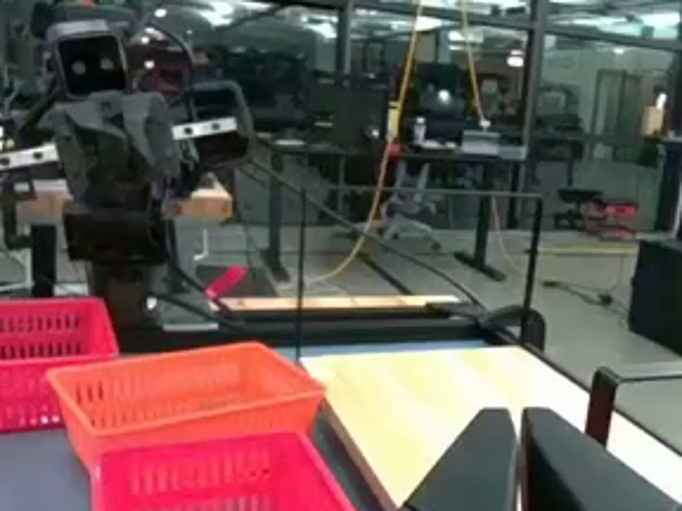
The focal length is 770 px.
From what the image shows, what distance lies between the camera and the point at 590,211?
4728 millimetres

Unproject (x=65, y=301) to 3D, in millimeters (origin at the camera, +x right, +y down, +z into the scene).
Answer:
(-225, 40, 679)

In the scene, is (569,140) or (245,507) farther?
(569,140)

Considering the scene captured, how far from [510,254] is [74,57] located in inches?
164.73

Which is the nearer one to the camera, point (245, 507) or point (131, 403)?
point (245, 507)

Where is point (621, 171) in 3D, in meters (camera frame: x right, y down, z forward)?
(1.762, -0.535, 4.707)

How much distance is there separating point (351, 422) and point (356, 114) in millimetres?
3720

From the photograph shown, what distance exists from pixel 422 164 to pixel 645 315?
1.531m

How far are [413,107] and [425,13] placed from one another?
1.825 feet

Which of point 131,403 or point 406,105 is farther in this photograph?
point 406,105

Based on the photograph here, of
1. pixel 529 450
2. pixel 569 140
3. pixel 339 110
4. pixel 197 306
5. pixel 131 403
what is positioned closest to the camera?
pixel 529 450

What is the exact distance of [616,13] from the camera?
4588 mm

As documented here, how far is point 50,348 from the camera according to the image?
679mm

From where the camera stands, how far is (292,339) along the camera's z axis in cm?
76.0

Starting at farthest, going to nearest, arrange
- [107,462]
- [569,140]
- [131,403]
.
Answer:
[569,140], [131,403], [107,462]

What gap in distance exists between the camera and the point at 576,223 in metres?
4.739

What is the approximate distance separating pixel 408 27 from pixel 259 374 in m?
4.115

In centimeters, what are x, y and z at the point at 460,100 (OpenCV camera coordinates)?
(69.9, -89.1, 448.6)

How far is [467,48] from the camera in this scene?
449.2 cm

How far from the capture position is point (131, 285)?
2.419ft

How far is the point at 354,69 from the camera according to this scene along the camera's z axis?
14.489 feet

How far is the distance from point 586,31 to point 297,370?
455.1cm

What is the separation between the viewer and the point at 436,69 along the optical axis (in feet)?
14.767
